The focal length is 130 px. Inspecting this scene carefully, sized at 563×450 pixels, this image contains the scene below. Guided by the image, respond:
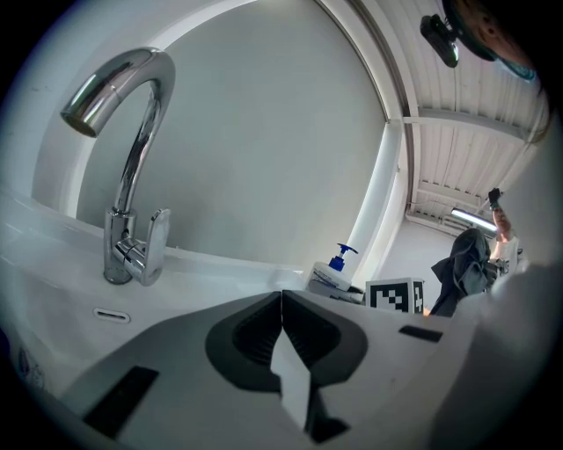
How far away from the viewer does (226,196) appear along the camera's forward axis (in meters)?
0.377

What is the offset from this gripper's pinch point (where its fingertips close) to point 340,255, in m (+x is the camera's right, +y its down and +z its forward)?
(0.118, 0.012, 0.159)

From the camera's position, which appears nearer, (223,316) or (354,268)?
(223,316)

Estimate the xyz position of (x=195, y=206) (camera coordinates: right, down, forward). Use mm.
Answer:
(-241, -53, 329)

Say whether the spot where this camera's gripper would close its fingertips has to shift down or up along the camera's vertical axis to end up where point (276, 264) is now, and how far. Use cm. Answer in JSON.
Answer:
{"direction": "down", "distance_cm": 8.2}

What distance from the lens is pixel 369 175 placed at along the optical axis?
1.064m

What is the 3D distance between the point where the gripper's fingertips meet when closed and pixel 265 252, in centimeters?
45.0

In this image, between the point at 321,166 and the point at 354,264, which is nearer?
the point at 321,166

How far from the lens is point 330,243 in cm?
92.4

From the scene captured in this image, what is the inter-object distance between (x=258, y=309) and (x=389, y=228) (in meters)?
2.359

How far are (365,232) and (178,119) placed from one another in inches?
54.37

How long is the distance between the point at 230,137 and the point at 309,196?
1.355ft

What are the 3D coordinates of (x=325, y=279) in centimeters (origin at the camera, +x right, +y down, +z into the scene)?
(8.4, 10.7, 24.4)

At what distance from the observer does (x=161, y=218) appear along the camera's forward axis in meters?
0.104

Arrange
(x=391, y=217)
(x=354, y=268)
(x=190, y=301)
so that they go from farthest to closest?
1. (x=391, y=217)
2. (x=354, y=268)
3. (x=190, y=301)

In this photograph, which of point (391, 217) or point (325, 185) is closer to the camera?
point (325, 185)

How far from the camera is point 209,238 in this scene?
0.381 meters

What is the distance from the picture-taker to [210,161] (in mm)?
317

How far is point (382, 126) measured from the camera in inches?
40.05

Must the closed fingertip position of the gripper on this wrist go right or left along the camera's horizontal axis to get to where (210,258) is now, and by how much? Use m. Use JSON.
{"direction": "left", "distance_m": 0.168}

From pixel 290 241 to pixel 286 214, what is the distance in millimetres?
143

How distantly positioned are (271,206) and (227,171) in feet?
0.667

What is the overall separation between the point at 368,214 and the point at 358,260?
441 mm

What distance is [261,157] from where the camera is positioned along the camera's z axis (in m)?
0.408

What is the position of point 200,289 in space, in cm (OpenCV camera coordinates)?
(-15.3, 12.1, 21.0)

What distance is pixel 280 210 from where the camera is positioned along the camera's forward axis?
0.528 meters

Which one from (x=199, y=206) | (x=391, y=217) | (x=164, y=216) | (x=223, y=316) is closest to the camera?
(x=223, y=316)
